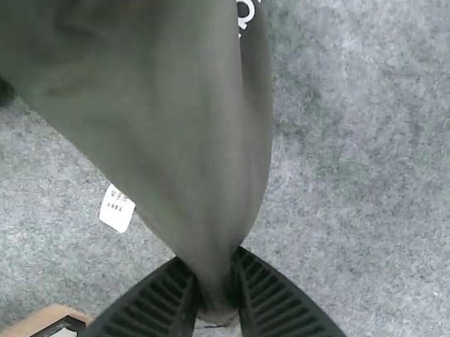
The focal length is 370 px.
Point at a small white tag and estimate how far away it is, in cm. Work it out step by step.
Location: (117, 208)
Endpoints: (102, 201), (131, 216)
Size in the image = sqrt((131 - 102)^2 + (216 - 201)^2) = 33 px
True size: about 2.0 cm
Depth = focal length * true size / size in the image = 370 * 2.0 / 33 = 22.4 cm
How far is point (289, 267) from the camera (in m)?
0.26
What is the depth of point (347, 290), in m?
0.27
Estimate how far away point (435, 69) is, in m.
0.23
